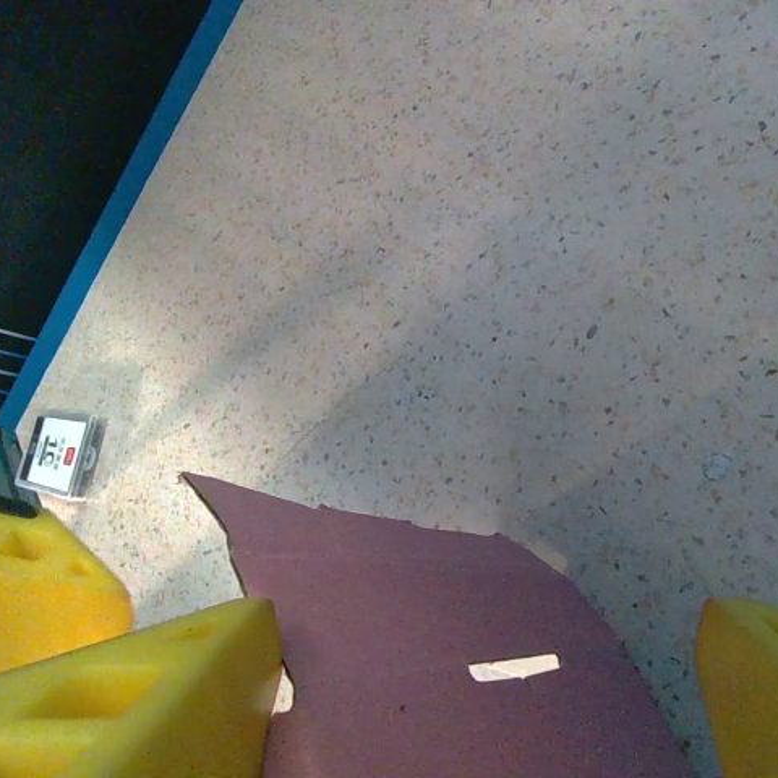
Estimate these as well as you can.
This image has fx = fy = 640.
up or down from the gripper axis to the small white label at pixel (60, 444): down
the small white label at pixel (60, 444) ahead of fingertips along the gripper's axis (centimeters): 29
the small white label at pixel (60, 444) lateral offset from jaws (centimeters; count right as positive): -28
